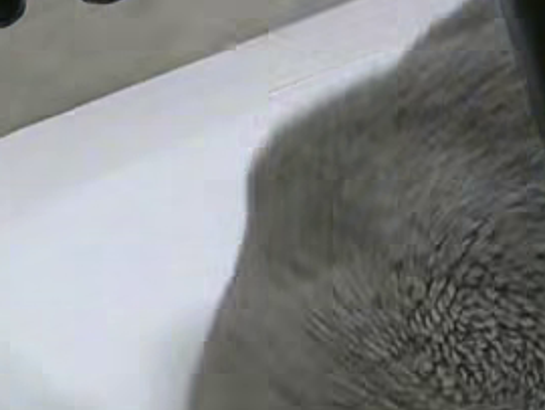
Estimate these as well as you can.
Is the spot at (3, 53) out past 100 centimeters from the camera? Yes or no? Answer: No
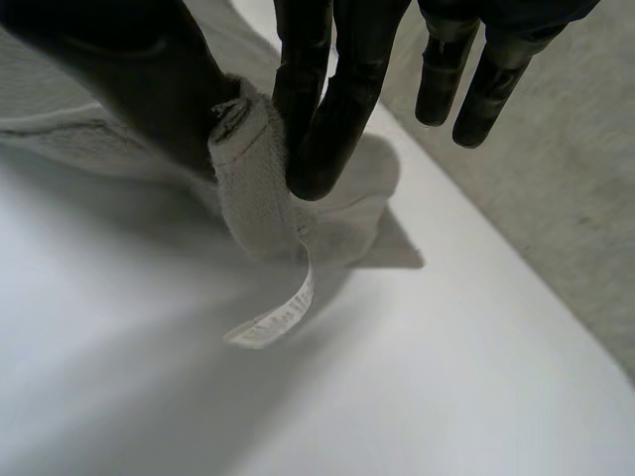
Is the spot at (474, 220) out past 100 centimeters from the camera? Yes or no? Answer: No
